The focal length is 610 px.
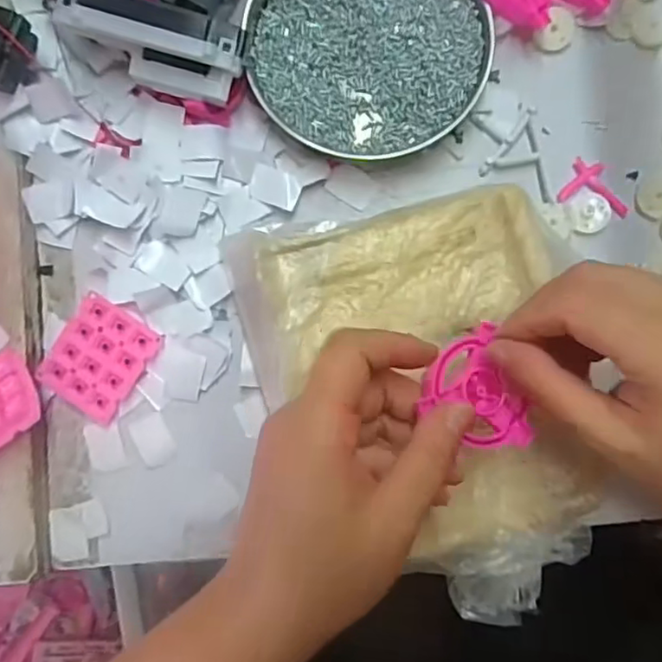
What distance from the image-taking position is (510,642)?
39.0cm

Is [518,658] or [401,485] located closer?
[401,485]

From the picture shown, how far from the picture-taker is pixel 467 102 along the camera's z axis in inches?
13.15

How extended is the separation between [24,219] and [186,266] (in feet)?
0.32

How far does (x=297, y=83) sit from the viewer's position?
0.35 metres

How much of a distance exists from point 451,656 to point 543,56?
14.83 inches

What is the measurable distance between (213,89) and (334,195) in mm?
88

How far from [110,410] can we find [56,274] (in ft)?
0.29

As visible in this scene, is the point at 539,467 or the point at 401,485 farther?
the point at 539,467

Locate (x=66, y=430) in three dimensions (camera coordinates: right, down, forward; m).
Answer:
(-0.153, 0.057, 0.356)

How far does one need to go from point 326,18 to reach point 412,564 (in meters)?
0.30

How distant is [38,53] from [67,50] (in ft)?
0.06

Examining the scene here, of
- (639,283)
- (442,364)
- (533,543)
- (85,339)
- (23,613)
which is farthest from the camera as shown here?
(23,613)

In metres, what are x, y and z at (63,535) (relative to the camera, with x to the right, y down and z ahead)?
(-0.151, 0.115, 0.352)

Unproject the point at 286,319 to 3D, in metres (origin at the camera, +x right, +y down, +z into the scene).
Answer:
(-0.023, -0.007, 0.323)

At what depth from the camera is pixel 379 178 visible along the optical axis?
13.93 inches

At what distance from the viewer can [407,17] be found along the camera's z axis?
13.40 inches

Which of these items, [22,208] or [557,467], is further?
[22,208]

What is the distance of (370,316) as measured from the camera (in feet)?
1.06

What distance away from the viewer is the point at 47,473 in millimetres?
353

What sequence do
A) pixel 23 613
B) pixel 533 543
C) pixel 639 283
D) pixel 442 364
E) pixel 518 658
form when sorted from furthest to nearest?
pixel 23 613 > pixel 518 658 > pixel 533 543 > pixel 442 364 > pixel 639 283

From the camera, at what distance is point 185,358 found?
347mm

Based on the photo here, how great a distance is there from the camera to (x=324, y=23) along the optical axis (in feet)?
1.14
